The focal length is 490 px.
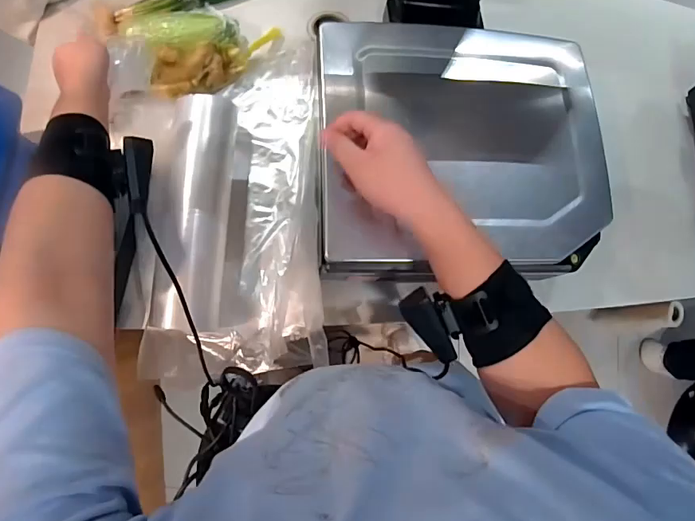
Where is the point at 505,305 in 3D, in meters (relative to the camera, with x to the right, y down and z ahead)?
(0.134, 0.037, 0.397)

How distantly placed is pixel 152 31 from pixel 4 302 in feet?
1.715

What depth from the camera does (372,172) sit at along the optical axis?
1.354ft

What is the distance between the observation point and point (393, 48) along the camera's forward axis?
0.559 meters

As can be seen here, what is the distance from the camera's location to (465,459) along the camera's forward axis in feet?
0.926

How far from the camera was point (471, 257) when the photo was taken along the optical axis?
40.6 centimetres

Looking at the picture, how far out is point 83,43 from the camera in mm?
433

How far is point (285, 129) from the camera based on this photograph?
0.685m

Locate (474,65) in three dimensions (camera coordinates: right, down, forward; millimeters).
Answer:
(168, -242, 573)

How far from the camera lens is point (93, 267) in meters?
0.310

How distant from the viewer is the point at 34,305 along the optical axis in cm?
26.4

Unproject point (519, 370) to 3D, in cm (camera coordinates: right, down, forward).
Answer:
(14.6, 8.9, 38.5)

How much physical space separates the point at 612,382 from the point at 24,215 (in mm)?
1729

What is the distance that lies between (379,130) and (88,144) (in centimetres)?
25.0

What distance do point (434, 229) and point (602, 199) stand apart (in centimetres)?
28.1

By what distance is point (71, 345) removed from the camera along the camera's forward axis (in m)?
0.249
